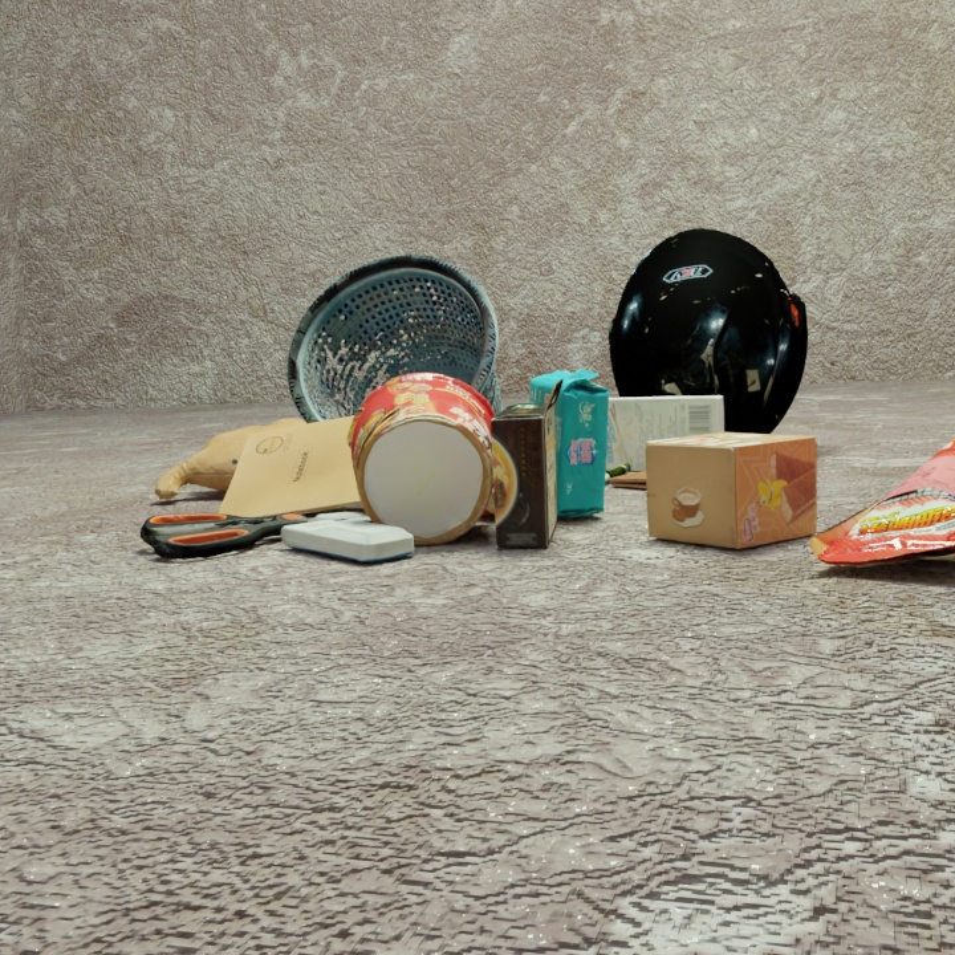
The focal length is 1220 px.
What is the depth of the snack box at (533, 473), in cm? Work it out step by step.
Edge pixels: (560, 381), (501, 548)
Actual size across the view: about 14.3 cm
Size in the image = sqrt((560 - 501)^2 + (548 - 381)^2) = 177 px
Distance from the camera = focal length * actual size / size in the image = 1220 * 14.3 / 177 = 98.6 cm
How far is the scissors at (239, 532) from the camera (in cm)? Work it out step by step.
Edge pixels: (147, 518), (317, 518)
Actual size across the view: about 14.4 cm
Size in the image = 317 - 147 = 170 px
Distance from the camera = focal length * actual size / size in the image = 1220 * 14.4 / 170 = 103.3 cm
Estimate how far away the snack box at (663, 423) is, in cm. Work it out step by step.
Edge pixels: (609, 429), (724, 429)
Actual size across the view: about 13.1 cm
Size in the image = 724 - 609 = 115 px
Distance from the camera = focal length * actual size / size in the image = 1220 * 13.1 / 115 = 139.0 cm
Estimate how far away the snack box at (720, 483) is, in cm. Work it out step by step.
Edge pixels: (646, 490), (816, 490)
Actual size across the view: about 13.1 cm
Size in the image = 816 - 646 = 170 px
Distance from the camera = focal length * actual size / size in the image = 1220 * 13.1 / 170 = 94.0 cm
